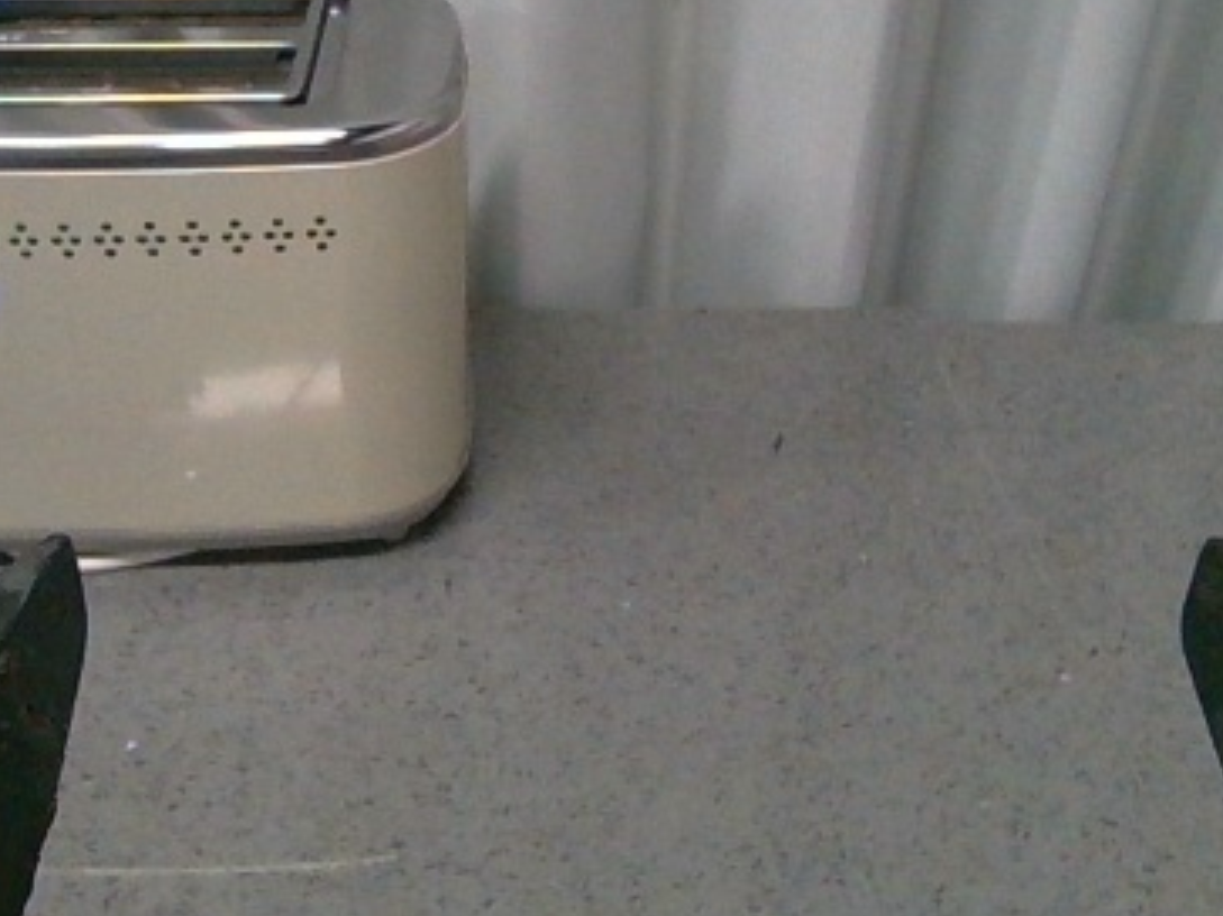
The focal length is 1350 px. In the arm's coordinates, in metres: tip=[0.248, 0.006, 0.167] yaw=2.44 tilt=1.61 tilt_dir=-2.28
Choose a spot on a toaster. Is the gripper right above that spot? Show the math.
Toaster: at (106, 311)
Spot straight below the gripper: below the image
Offset right in the image ≈ -0.138 m
Offset up in the image ≈ 0.303 m
Image right, in the arm's axes = (cos(yaw), sin(yaw)) = (cos(2.44), sin(2.44)) = (-0.764, 0.645)
Image up, in the arm's axes = (-sin(yaw), cos(yaw)) = (-0.645, -0.764)
Move = offset right × image right + offset up × image up = -0.138 × (-0.764, 0.645) + 0.303 × (-0.645, -0.764) = (-0.090, -0.321) m
Target = tip + move = (0.248, 0.006) + (-0.090, -0.321) = (0.158, -0.315) m
Distance to move = √((-0.090)² + (-0.321)²) = 0.333 m
Lined up (within 0.02 m)? 0.333 ≥ 0.02, so no
